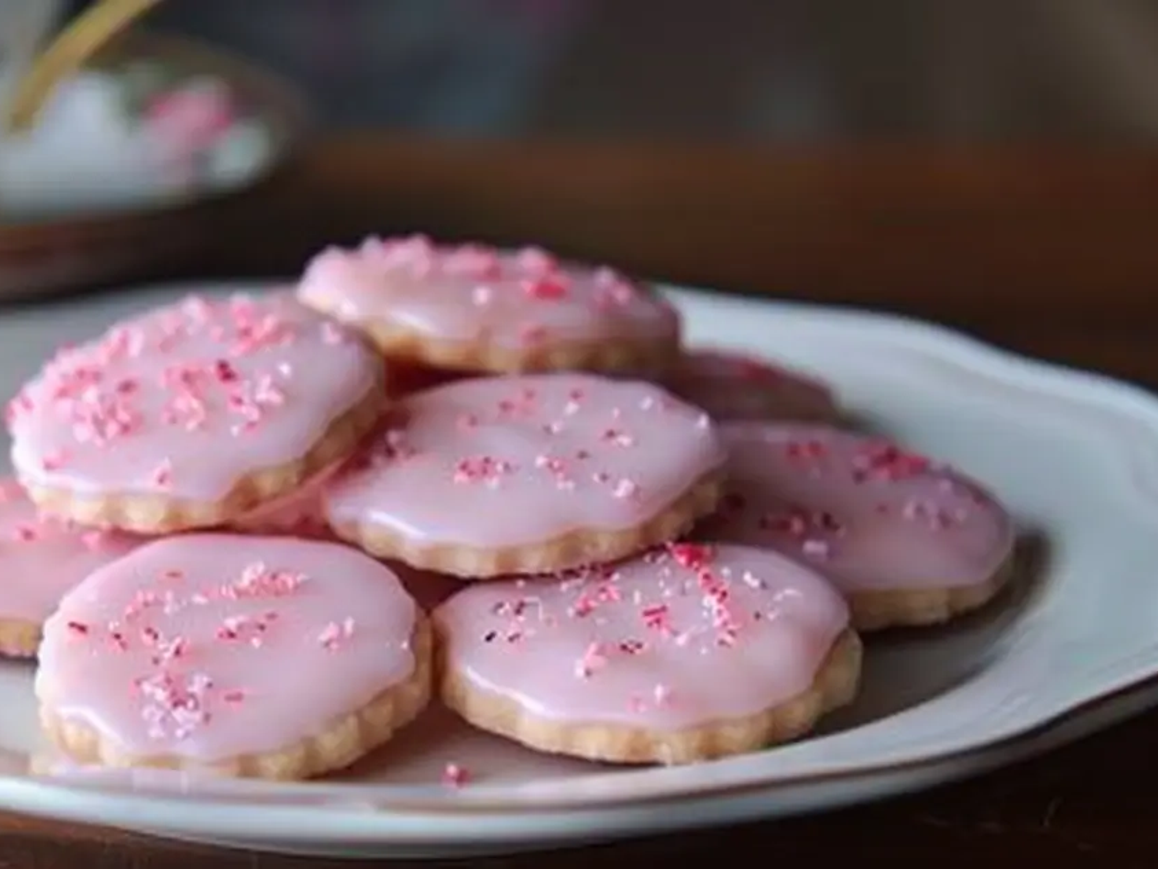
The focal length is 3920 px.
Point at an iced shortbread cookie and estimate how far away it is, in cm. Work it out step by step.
Position in the image: (652, 656)
Opposite edges: (442, 667), (857, 646)
Span in pixels = sqrt((857 - 442)^2 + (667 - 646)^2) = 416 px
Real span: about 5.9 cm
Depth = focal length * real span / span in pixels = 3920 * 5.9 / 416 = 55.6 cm
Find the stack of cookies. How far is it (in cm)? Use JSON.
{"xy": [431, 527], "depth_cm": 57.2}
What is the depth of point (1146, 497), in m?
0.63
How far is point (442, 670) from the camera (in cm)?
56.1
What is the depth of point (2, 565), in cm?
59.5
